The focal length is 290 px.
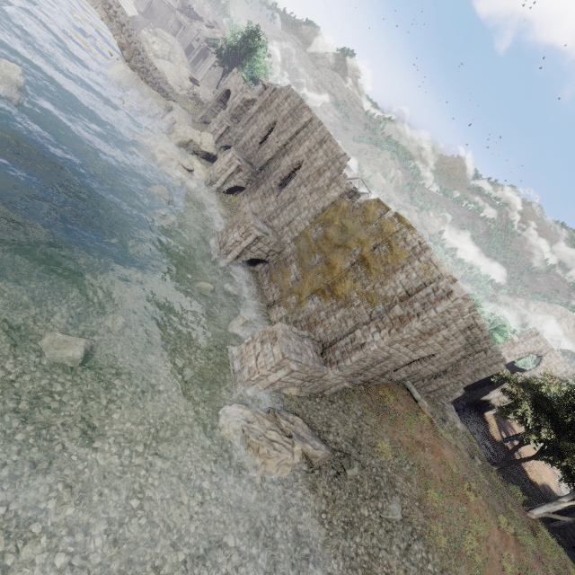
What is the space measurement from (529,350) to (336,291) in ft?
104

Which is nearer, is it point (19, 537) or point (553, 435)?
point (19, 537)

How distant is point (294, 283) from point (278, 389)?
6656mm

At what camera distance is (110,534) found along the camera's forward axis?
7168 millimetres

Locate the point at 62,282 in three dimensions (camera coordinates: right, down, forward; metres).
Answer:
(-8.68, -0.19, 11.09)

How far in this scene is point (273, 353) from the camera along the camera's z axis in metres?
12.3

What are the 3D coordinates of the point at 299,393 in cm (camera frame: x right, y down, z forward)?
(62, 538, 1466)

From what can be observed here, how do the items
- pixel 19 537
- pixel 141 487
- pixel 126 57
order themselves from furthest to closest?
pixel 126 57 > pixel 141 487 > pixel 19 537

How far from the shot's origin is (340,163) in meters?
19.7

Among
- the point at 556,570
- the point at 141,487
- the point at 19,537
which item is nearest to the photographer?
the point at 19,537

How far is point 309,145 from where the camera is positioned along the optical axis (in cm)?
2281

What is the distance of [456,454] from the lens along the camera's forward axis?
17328 mm

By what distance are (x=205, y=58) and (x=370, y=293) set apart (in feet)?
226

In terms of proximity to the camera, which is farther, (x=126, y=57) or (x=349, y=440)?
(x=126, y=57)

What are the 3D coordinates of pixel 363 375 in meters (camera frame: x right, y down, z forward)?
(4.20, 4.85, 15.91)

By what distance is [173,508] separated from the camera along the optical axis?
840cm

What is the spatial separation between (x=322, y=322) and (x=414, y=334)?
15.6 ft

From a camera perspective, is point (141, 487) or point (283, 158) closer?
point (141, 487)

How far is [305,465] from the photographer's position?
1209cm

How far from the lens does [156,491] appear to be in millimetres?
8414

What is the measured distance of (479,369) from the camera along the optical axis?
22.3 meters

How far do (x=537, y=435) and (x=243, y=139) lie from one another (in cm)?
3657

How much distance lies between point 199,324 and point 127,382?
4666mm
